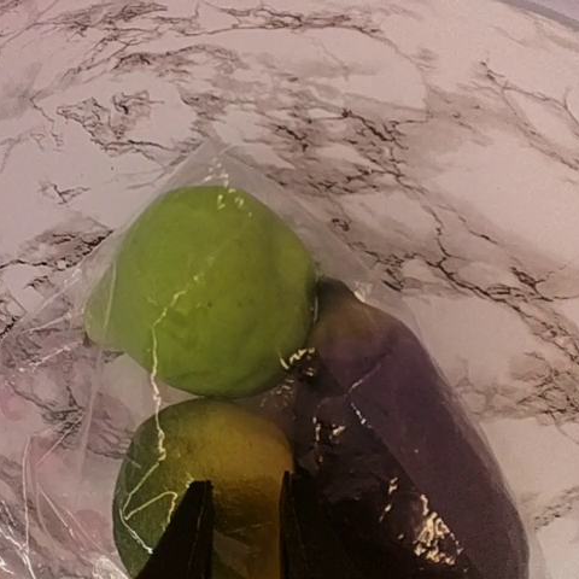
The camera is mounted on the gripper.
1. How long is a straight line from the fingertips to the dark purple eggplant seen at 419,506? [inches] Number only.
1.7
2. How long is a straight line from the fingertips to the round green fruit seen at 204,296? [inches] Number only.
2.1
